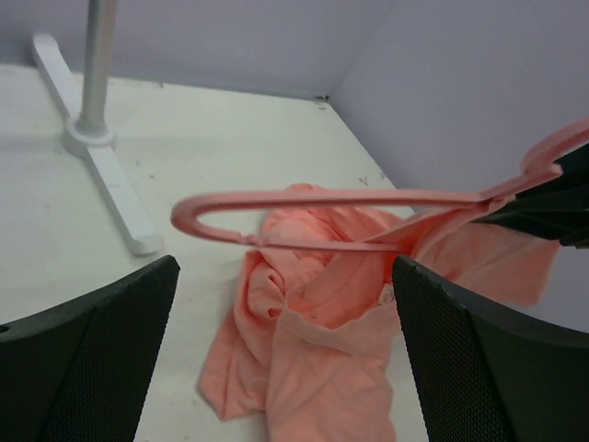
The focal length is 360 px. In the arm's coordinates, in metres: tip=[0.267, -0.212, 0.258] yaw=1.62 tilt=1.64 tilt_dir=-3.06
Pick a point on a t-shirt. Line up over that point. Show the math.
T-shirt: pixel (340, 331)
Where the gripper would land: (149, 439)
Offset right in the picture ≈ 0.113 m
Offset up in the picture ≈ 0.067 m
Picture right, in the arm's axes = (cos(yaw), sin(yaw)) = (cos(1.62), sin(1.62)) = (-0.049, 0.999)
Picture up, in the arm's axes = (-sin(yaw), cos(yaw)) = (-0.999, -0.049)
Move = offset right × picture right + offset up × picture up = 0.113 × (-0.049, 0.999) + 0.067 × (-0.999, -0.049) = (-0.072, 0.110) m
New position = tip + move = (0.267, -0.212) + (-0.072, 0.110) = (0.195, -0.102) m
Length of the move = √((-0.072)² + 0.110²) = 0.131 m
Lined up to begin with (within 0.02 m)? 0.131 ≥ 0.02, so no
